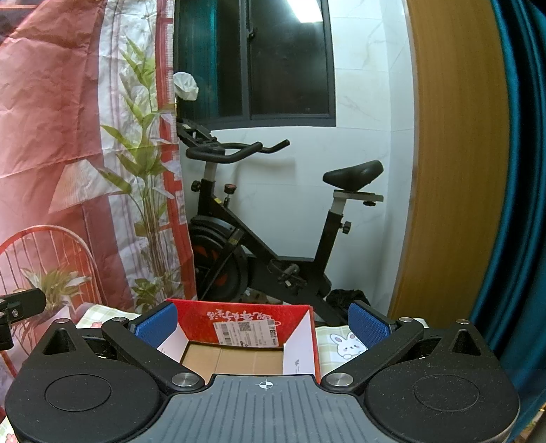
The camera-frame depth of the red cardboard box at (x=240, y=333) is 51 cm.
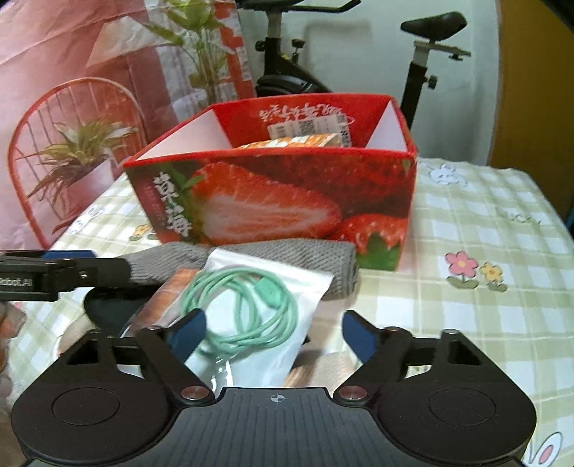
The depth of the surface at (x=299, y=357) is 21 cm.
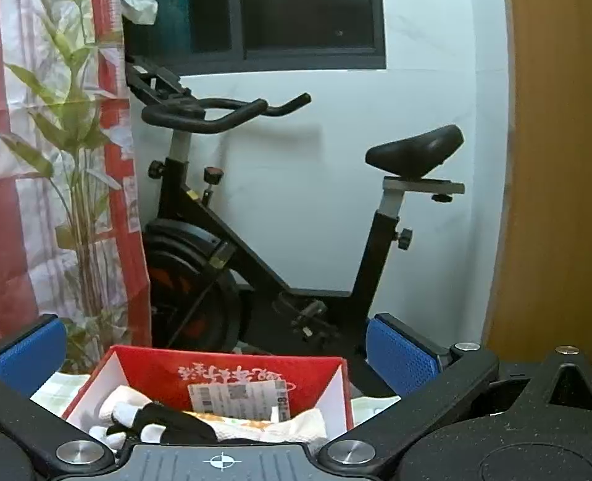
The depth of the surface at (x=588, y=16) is 59 cm.
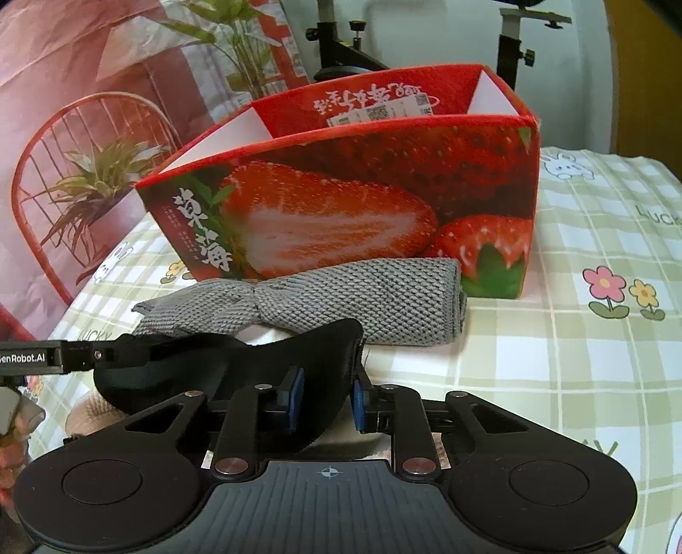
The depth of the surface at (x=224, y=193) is 21 cm.
